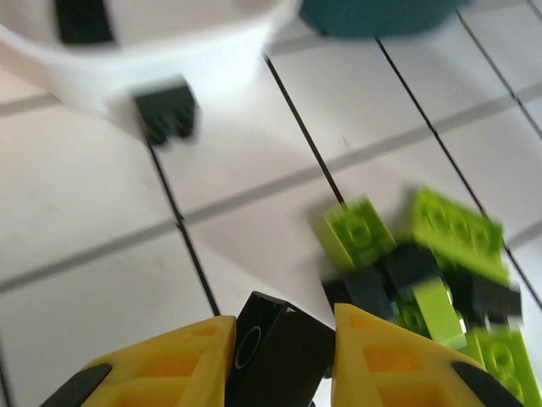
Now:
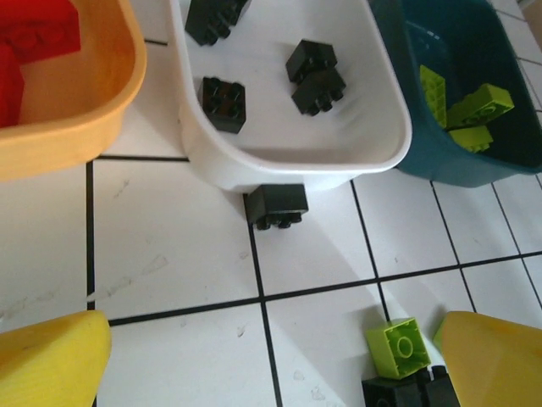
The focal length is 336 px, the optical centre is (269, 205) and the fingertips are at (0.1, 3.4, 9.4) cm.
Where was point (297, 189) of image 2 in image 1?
[175, 81]
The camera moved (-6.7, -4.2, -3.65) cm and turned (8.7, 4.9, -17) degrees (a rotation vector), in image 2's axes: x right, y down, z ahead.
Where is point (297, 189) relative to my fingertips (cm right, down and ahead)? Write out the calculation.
Match in image 1: (175, 81)
Lens distortion: small
Corrected for the turn = (175, 81) rotated by (-8.7, -4.9, 17) degrees = (181, 108)
Shift in x = 181 - 297 = -116 px
Pixels from centre = 181 - 269 = -88 px
Depth = (focal length * move right - pixels from centre * move ahead) / shift = (336 * (-6.7) - (-88) * (-3.65)) / (-116) = (-2251.2 - 321.2) / (-116) = -2572.4 / (-116) = 22.2 cm
Right of the camera = (x - centre x) * depth / focal length = (297 - 269) * 22.2 / 336 = 1.9 cm
Down from the camera = (y - centre y) * depth / focal length = (189 - 205) * 22.2 / 336 = -1.1 cm
Offset = (right, down, depth) - fingertips = (1.9, -1.1, 22.2) - (0.1, 3.4, 9.4) = (1.8, -4.5, 12.8) cm
Between the fingers? no
